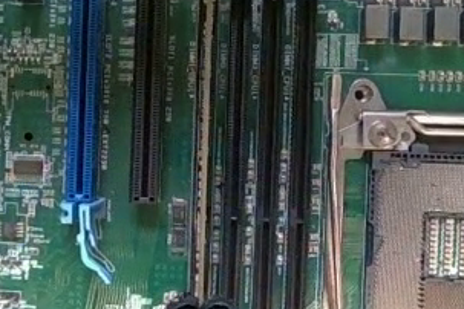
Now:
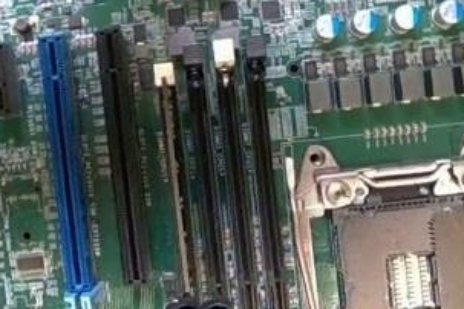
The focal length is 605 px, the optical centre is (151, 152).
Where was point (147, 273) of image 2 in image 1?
[156, 193]
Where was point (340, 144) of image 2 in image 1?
[390, 82]
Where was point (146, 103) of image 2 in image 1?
[182, 8]
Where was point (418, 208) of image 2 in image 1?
out of view
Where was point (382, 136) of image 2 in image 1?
[438, 80]
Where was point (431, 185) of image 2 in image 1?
out of view
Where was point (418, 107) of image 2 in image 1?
out of view
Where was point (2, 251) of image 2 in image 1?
out of view
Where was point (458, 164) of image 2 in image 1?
out of view
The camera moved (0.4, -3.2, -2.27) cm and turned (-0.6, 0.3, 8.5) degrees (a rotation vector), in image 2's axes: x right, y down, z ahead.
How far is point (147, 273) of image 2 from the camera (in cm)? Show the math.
Same point in image 1: (156, 193)
Lens distortion: small
Corrected for the turn = (156, 193) rotated by (0.6, -0.3, -8.5) degrees = (158, 186)
Disparity in y = 186 − 273 = -87 px
Pixels from centre = 186 − 152 = 34 px
Depth = (focal length × move down − pixels from centre × move ahead) ÷ disparity = (605 × (-3.2) − 34 × (-2.27)) ÷ (-87) = (-1936 − (-77.18)) ÷ (-87) = -1858.82 ÷ (-87) = 21.4 cm
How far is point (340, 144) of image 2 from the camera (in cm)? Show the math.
Same point in image 1: (390, 82)
Lens distortion: small
Corrected for the turn = (390, 82) rotated by (0.6, -0.3, -8.5) degrees = (373, 41)
Disparity in y = 41 − 144 = -103 px
Pixels from centre = 41 − 152 = -111 px
Depth = (focal length × move down − pixels from centre × move ahead) ÷ disparity = (605 × (-3.2) − (-111) × (-2.27)) ÷ (-103) = (-1936 − 251.97) ÷ (-103) = -2187.97 ÷ (-103) = 21.2 cm
